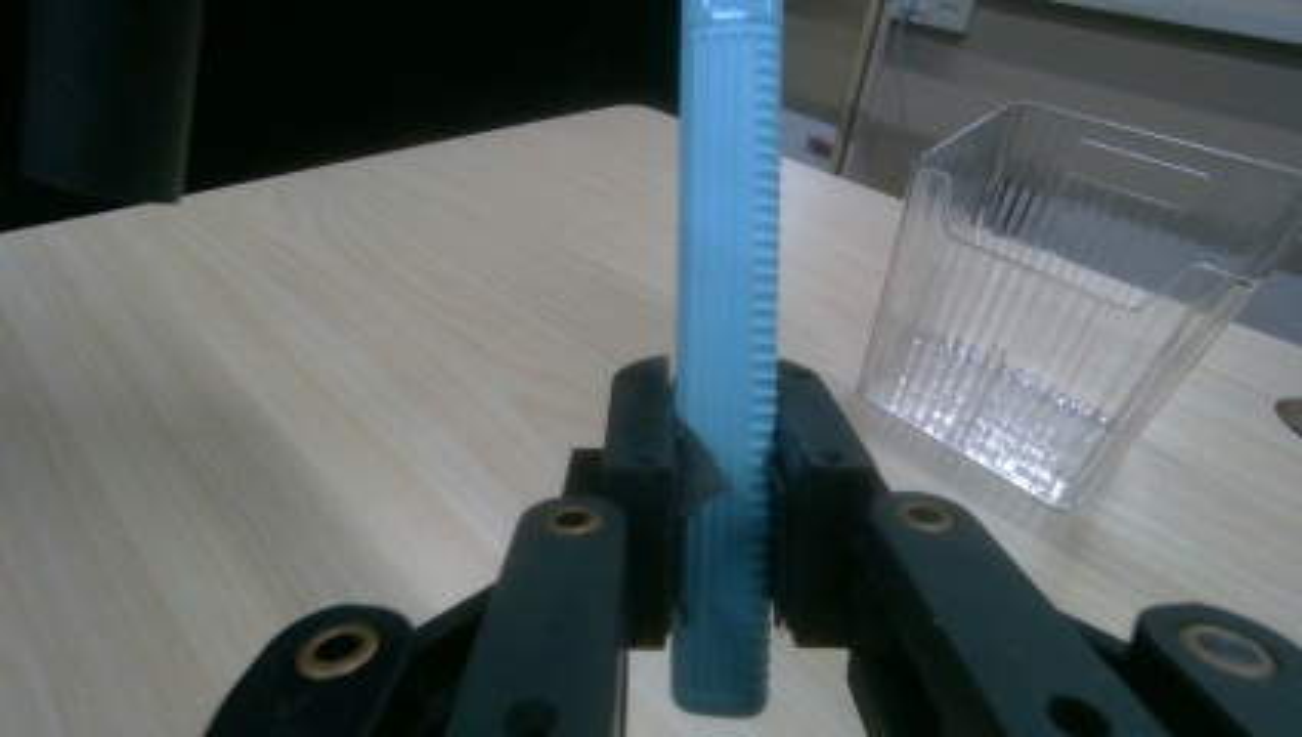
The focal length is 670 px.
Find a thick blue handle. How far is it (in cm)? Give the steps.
Location: (729, 277)
Edges: (677, 357), (775, 359)
Size in the image = √((775 − 677)² + (359 − 357)²) = 98 px
Physical size ≈ 1.2 cm
Distance from the camera = focal length × physical size ÷ size in the image = 670 × 1.2 ÷ 98 = 8.2 cm
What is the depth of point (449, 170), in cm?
46.4
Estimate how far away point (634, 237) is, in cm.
40.4
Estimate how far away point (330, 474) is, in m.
0.239
